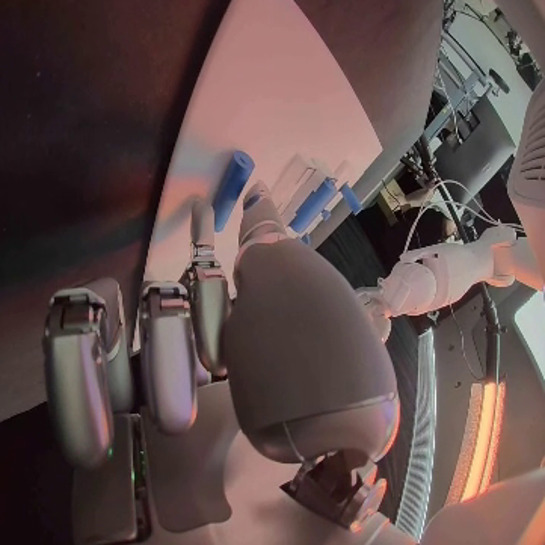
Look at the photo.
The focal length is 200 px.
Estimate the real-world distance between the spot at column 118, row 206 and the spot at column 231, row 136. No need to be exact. They're about 7 cm apart.
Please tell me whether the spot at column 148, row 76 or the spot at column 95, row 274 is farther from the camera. Probably the spot at column 95, row 274.
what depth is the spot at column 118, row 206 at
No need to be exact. Estimated at 9 cm.
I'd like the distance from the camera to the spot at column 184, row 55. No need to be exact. 6 cm from the camera.
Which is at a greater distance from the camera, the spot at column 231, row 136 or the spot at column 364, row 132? The spot at column 364, row 132.
